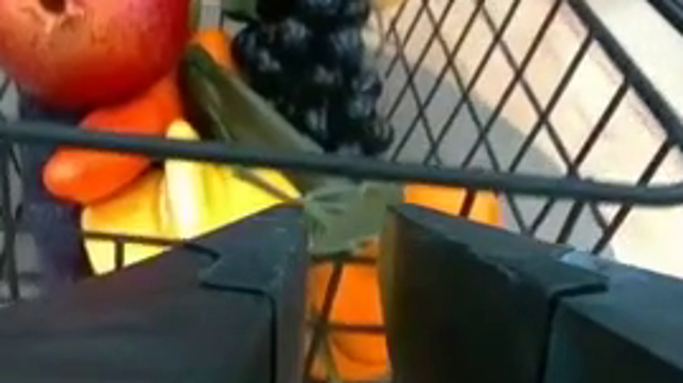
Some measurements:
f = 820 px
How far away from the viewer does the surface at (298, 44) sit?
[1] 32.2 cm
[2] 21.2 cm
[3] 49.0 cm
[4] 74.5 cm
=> 1
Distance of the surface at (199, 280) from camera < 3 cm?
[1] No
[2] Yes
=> 1
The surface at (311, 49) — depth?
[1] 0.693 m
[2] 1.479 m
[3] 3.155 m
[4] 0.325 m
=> 4
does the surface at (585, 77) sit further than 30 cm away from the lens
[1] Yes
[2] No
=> 1
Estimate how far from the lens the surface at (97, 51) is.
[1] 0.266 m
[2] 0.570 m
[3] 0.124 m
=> 1
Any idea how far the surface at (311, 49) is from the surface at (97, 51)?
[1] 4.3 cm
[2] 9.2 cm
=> 2
